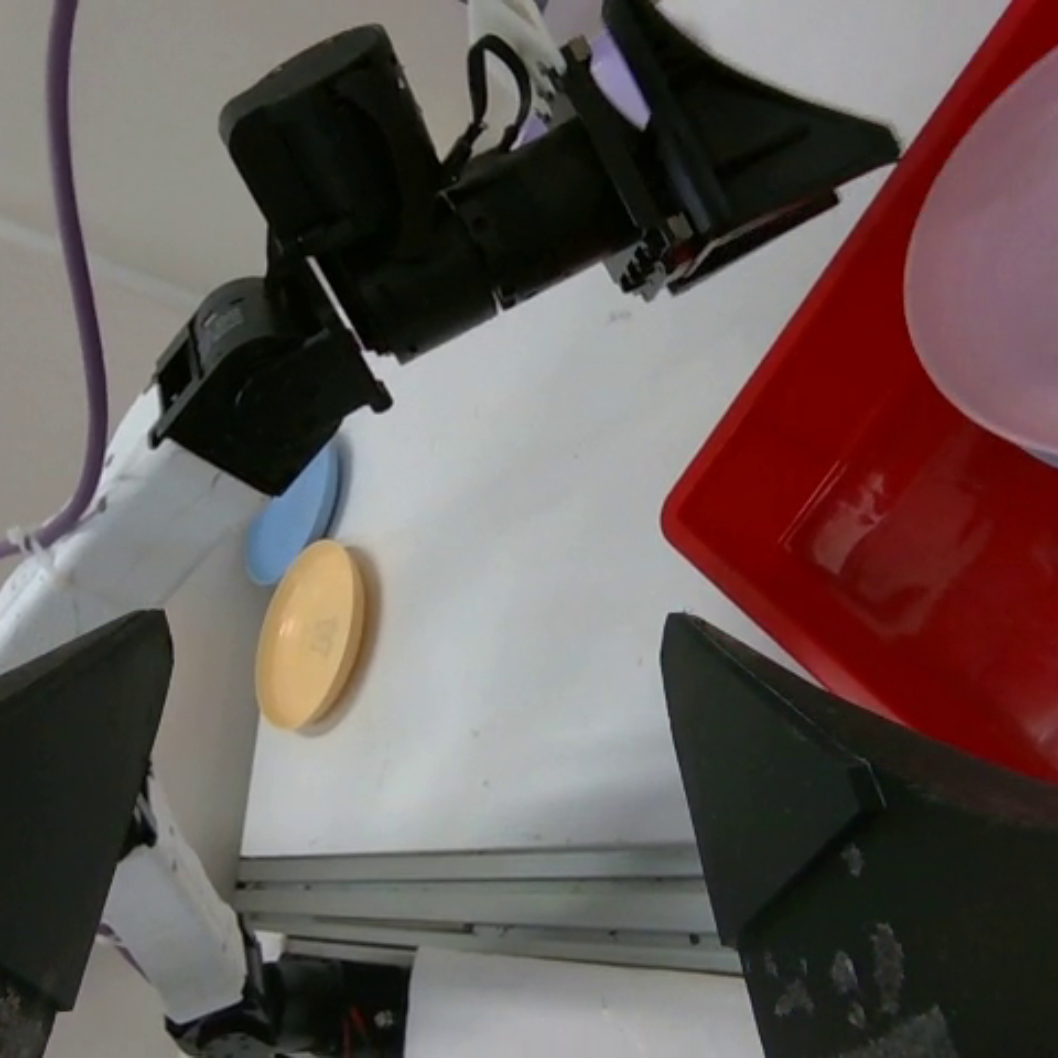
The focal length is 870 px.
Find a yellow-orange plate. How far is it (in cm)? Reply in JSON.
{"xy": [309, 640], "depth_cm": 92.3}
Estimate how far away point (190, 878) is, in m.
0.52
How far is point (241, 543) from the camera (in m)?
1.09
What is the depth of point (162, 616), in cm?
14.6
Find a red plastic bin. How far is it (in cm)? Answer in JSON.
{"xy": [942, 574], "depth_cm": 41.0}
